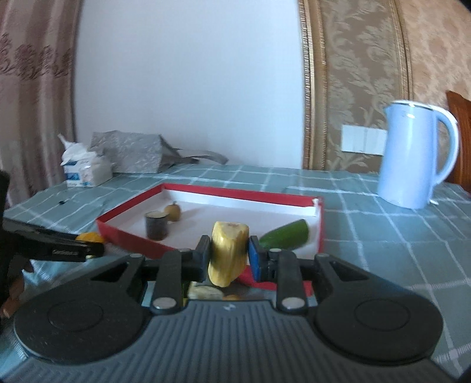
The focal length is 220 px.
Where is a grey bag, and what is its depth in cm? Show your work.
Location: (129, 152)
Edge pixels: (158, 172), (159, 134)
Size in pixels = sqrt((159 - 158)^2 + (172 - 134)^2) = 38 px
Actual size: about 10.9 cm
Distance from the camera = focal length * actual size / size in pixels = 220 * 10.9 / 38 = 63.1 cm
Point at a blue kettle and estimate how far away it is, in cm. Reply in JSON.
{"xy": [409, 177], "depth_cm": 35.6}
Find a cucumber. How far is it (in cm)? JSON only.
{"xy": [291, 236], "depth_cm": 26.3}
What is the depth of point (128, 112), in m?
0.929
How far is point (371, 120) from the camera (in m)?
0.599
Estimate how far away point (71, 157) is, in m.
0.530
